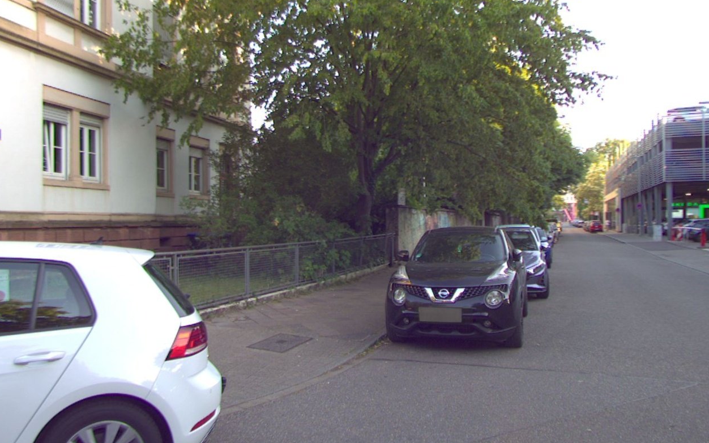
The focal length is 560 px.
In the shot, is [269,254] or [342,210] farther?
[342,210]

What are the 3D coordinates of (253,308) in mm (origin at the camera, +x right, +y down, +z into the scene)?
(-1730, 1436, 9603)

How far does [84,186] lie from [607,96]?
1333 cm

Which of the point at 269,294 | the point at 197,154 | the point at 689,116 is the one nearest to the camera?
the point at 269,294

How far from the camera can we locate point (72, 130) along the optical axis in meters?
15.2

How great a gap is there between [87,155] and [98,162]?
411mm

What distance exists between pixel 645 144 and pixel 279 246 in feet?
171

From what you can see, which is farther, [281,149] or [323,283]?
[281,149]

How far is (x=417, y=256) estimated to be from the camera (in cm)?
809

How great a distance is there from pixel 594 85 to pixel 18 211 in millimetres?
13980

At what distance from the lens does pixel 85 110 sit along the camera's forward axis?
12.7 metres

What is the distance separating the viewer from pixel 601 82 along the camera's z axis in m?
15.4

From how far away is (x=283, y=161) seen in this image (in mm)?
16303

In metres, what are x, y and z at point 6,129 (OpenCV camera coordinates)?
(-6.67, -1.69, 10.57)

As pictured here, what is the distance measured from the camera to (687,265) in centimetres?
2055

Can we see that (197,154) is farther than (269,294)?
Yes

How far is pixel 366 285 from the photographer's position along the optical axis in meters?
13.5

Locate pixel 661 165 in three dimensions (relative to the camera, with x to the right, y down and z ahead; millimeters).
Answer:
(24406, -4306, 45360)

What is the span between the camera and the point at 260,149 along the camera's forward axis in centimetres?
1733

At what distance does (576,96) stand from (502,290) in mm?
9869

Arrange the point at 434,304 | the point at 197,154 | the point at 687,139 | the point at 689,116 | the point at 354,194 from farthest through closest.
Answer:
the point at 687,139
the point at 689,116
the point at 197,154
the point at 354,194
the point at 434,304

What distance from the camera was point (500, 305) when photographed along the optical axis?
680cm

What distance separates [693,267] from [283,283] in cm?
1548
